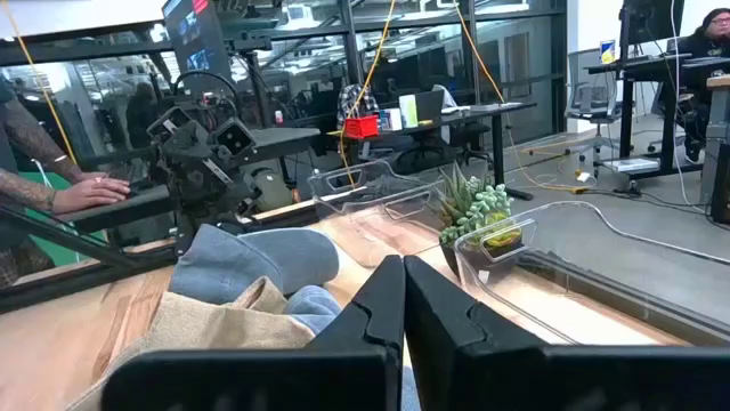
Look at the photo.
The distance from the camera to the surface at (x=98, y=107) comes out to 3.24 m.
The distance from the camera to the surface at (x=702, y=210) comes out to 2.51 m.
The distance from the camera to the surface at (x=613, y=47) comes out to 3.16 m.
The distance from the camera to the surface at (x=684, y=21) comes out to 2.68 m.
